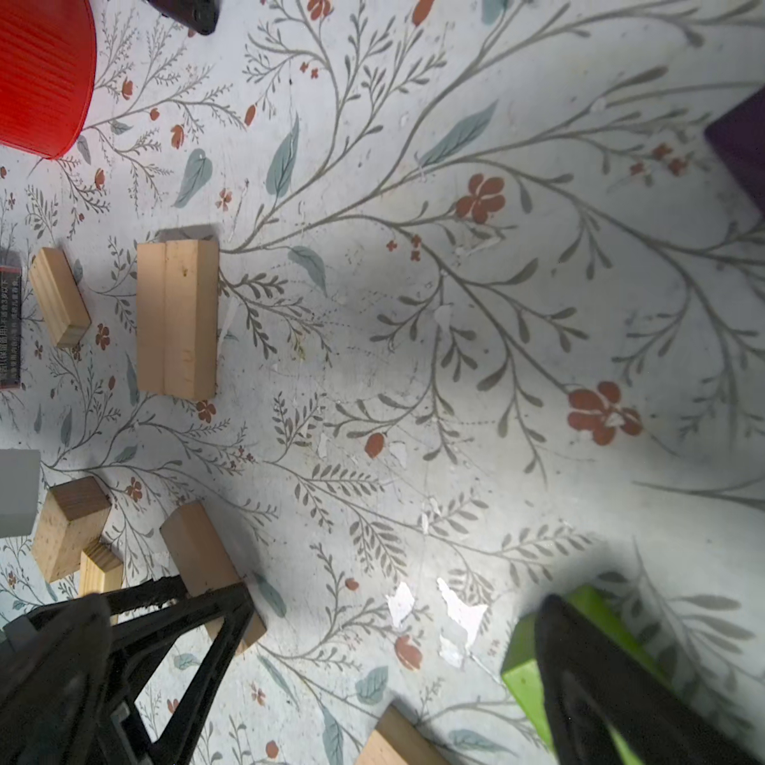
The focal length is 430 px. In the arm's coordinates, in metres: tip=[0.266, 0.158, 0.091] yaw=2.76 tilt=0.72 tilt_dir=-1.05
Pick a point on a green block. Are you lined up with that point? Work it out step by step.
Green block: pixel (521, 673)
Where the gripper would land if lowered vertically: (441, 506)
Error right in the image ≈ 0.033 m
Error up in the image ≈ -0.031 m
Image right, in the arm's axes = (cos(yaw), sin(yaw)) = (cos(2.76), sin(2.76)) = (-0.928, 0.372)
Image up, in the arm's axes = (-sin(yaw), cos(yaw)) = (-0.372, -0.928)
Move = error right · image right + error up · image up = 0.033 · (-0.928, 0.372) + (-0.031) · (-0.372, -0.928) = (-0.019, 0.041) m
Target = tip + move = (0.266, 0.158) + (-0.019, 0.041) = (0.247, 0.199) m
Length of the move = √((-0.019)² + 0.041²) = 0.045 m
Lined up (within 0.02 m)? 0.045 ≥ 0.02, so no
